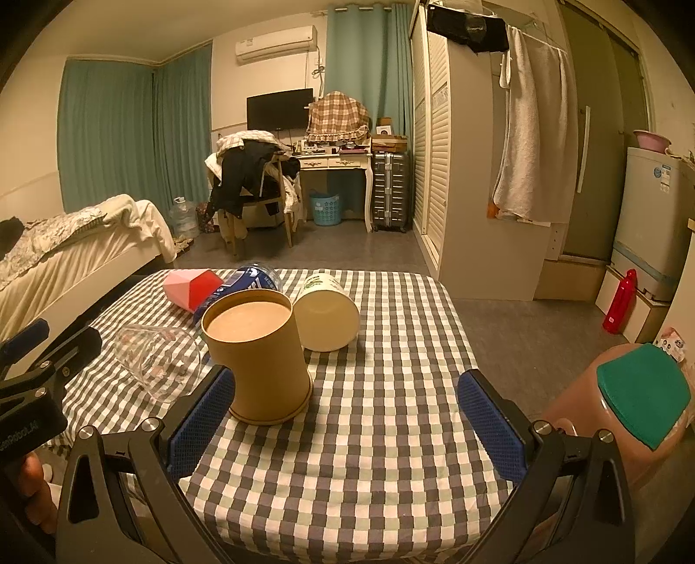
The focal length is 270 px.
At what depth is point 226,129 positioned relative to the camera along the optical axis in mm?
2445

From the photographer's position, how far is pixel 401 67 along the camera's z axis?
74.57 inches

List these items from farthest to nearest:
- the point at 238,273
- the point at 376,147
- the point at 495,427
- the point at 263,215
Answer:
the point at 263,215 → the point at 376,147 → the point at 238,273 → the point at 495,427

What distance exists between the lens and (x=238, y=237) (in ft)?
6.64

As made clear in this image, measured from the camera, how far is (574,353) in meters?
0.90

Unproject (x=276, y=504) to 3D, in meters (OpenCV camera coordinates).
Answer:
(-0.048, 0.146, 0.136)

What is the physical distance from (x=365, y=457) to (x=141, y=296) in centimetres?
46.2

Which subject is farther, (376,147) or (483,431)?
(376,147)

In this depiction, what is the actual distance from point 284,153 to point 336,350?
72.31 inches

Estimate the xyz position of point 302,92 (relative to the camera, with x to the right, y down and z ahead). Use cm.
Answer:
(-45.0, -201.3, 213.8)

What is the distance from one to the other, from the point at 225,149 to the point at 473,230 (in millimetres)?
1548

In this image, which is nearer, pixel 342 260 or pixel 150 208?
pixel 150 208

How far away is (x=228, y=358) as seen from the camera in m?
0.17

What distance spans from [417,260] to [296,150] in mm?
1569

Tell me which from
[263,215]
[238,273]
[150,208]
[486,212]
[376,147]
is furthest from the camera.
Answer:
[263,215]

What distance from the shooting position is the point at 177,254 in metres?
2.03

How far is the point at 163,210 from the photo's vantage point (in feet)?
9.52

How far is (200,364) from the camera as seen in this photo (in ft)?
0.84

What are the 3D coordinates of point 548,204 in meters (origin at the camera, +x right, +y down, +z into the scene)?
(0.996, -0.427, 0.994)

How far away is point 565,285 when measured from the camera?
1229mm

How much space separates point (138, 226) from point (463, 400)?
1.65 m

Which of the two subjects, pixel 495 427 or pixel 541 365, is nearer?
pixel 495 427

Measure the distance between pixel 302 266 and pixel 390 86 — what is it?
2001 mm
